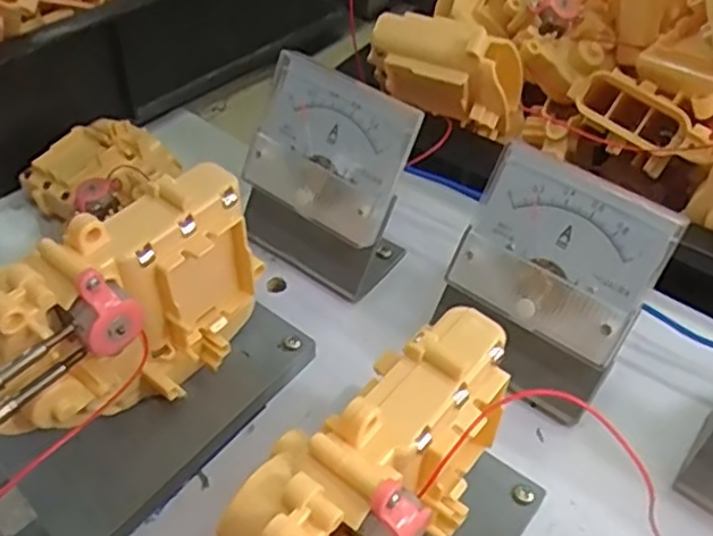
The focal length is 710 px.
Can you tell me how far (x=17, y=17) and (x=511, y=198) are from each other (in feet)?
0.962

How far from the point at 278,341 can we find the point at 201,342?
0.031 meters

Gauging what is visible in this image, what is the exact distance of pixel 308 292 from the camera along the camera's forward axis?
302 millimetres

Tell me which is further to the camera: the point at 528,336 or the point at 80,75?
the point at 80,75

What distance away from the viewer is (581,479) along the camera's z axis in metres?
0.246

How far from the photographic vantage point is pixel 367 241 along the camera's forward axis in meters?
0.276

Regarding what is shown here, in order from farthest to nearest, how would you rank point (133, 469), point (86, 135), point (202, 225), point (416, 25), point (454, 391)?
point (86, 135) → point (416, 25) → point (133, 469) → point (202, 225) → point (454, 391)

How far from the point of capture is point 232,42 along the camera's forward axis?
0.524m

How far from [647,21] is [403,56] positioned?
0.454 ft

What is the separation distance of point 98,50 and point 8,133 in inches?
2.89

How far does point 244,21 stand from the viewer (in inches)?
20.38

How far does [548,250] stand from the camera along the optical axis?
9.74 inches

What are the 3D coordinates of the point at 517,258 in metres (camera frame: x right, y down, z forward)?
(0.057, -0.003, 0.253)

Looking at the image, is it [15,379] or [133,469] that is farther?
[133,469]

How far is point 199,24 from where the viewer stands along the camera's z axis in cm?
48.4

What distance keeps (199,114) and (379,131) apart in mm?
280

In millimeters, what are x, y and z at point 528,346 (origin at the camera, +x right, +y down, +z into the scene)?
(62, 28, 255)

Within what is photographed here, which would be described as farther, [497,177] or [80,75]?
[80,75]

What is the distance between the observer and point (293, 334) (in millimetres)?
269

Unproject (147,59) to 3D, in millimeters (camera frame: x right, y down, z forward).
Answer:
(-139, -139, 474)

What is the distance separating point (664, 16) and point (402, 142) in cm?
19.2

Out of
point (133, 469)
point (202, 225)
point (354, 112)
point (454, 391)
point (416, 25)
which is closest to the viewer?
point (454, 391)

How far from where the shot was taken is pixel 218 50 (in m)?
0.522
